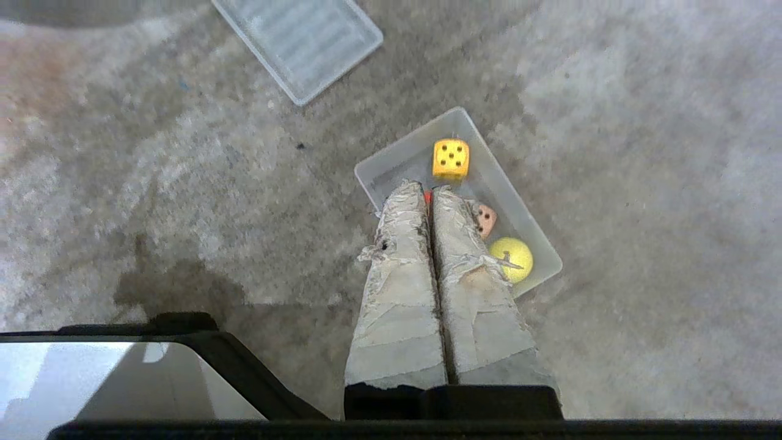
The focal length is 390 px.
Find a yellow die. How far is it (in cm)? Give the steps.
Location: (451, 159)
Edges: (449, 180), (452, 139)
Apparent size = √((452 - 449)² + (180 - 139)²) = 41 px
Actual size ≈ 6.0 cm
Distance from the camera = focal length · actual size / apparent size = 390 · 6.0 / 41 = 57.1 cm
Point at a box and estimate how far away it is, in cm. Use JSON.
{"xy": [397, 175], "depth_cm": 62.9}
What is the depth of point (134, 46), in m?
0.688
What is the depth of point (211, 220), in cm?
64.0
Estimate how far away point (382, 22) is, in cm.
66.3
